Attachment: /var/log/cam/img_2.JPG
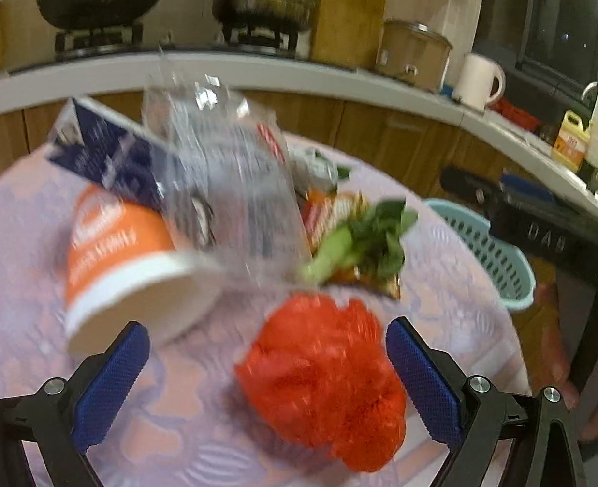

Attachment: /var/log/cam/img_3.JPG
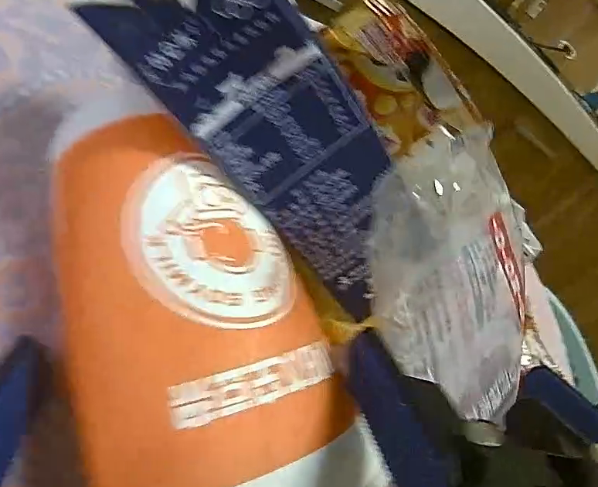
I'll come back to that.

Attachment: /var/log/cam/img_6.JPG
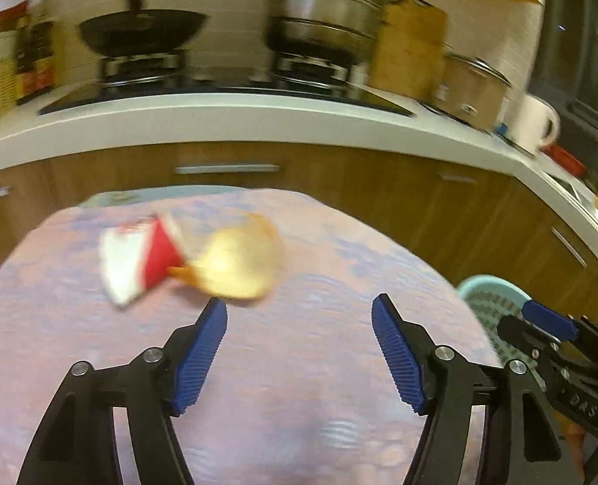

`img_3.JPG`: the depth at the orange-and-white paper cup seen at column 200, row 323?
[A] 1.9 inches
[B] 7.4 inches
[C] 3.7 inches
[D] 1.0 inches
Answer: [C]
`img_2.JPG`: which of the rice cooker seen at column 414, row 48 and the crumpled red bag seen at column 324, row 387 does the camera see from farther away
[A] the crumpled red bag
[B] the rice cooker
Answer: [B]
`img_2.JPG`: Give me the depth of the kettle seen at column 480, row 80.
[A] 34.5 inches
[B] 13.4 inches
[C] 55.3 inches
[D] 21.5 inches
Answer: [A]
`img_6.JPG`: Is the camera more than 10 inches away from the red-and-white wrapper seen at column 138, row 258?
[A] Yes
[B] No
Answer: [B]
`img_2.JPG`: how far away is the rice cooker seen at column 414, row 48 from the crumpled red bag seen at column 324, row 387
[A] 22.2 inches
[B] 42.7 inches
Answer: [B]
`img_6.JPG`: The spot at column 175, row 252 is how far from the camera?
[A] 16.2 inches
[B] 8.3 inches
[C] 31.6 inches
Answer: [B]
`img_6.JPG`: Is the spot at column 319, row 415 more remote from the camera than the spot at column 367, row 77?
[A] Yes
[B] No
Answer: [B]
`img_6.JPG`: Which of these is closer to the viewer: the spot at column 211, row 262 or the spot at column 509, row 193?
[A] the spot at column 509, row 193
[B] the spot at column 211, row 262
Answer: [B]
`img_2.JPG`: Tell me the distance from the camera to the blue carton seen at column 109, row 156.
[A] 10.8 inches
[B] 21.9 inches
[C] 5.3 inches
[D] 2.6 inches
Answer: [C]
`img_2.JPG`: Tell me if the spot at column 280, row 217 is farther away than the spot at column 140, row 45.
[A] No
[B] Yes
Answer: [A]
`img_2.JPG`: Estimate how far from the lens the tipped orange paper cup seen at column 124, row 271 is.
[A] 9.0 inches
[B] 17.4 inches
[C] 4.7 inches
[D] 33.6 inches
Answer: [C]
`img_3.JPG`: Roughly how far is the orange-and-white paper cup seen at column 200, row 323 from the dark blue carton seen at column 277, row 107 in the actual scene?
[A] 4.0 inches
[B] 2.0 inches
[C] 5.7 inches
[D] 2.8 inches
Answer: [B]
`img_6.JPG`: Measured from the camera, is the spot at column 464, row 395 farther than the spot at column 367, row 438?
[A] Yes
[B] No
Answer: [B]
